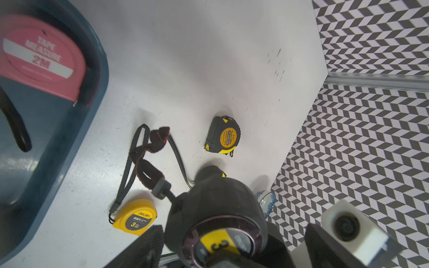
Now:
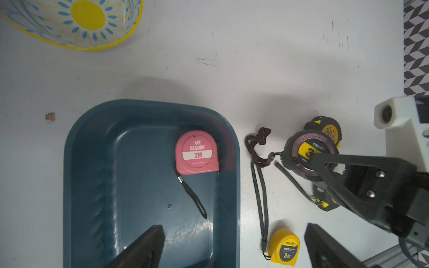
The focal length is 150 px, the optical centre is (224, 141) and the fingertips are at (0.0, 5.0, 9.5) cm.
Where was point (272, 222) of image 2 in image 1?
[136, 189]
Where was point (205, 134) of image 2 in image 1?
[69, 43]
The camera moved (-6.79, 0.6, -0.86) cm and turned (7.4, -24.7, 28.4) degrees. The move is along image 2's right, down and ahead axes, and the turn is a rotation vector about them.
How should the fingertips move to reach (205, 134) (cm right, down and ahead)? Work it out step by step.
Same point in image 1: (69, 43)
Lens distortion: small
Without the rotation = (69, 43) rotated by (-7.4, 24.7, -28.4) degrees = (154, 136)
Shift in x = 154 − 205 = -51 px
Pixels from centre = 154 − 224 = -70 px
Depth = (focal length × move right − pixels from centre × move ahead) ÷ shift = (150 × (-6.79) − (-70) × (-0.86)) ÷ (-51) = (-1018.5 − 60.2) ÷ (-51) = -1078.7 ÷ (-51) = 21.2 cm
Right of the camera = (x − centre x) × depth ÷ focal length = (205 − 224) × 21.2 ÷ 150 = -2.7 cm
Down from the camera = (y − centre y) × depth ÷ focal length = (134 − 141) × 21.2 ÷ 150 = -1.0 cm
Offset = (right, down, depth) − fingertips = (-2.7, -1.0, 21.2) − (0.0, 5.0, 9.5) = (-2.7, -6.0, 11.7) cm
Between the fingers? no
